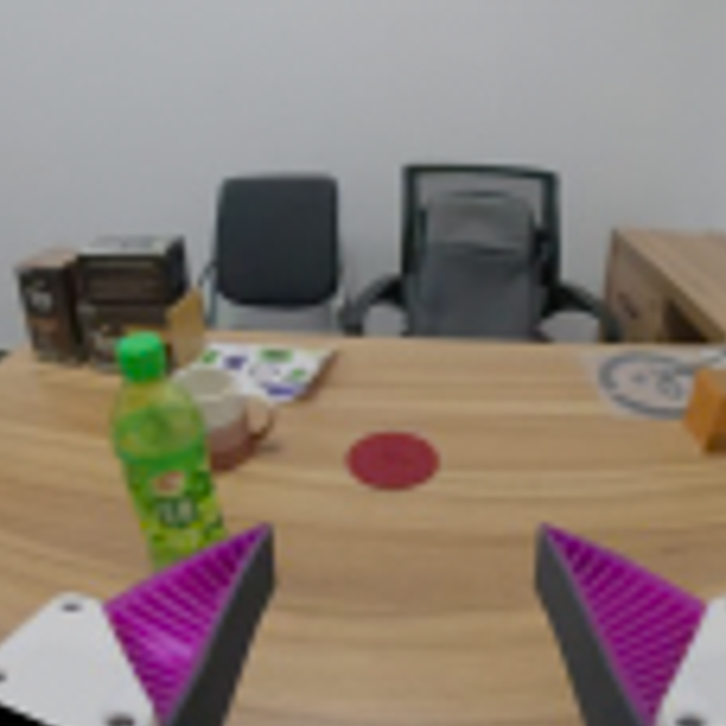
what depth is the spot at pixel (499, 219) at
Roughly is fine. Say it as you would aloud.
One hundred thirty centimetres.
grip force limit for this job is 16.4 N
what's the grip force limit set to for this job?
16.4 N
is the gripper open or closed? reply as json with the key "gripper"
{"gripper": "open"}
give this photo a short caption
gripper over a wooden desk with assorted items
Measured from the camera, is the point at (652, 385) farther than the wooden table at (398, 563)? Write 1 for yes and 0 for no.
1
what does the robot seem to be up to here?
it seems to be reaching over the table, maybe to pick up or move something on it.
